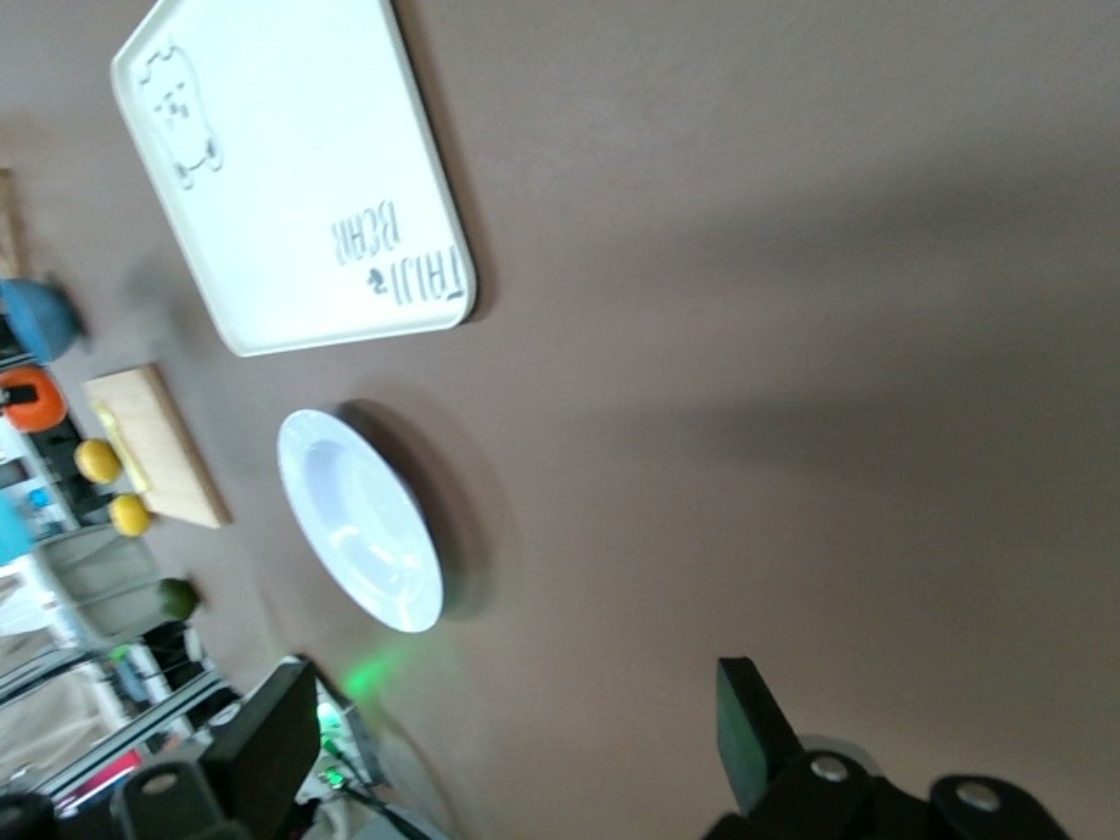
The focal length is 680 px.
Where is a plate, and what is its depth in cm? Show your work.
Position in the image: (359, 518)
Opposite edges: (290, 414), (431, 625)
Apparent size = √((431 − 290)² + (625 − 414)²) = 254 px
True size ≈ 21.4 cm
Depth = focal length × true size / apparent size = 680 × 21.4 / 254 = 57.3 cm
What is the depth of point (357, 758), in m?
0.955
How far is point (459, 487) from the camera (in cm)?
51.8
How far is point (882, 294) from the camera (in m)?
0.263
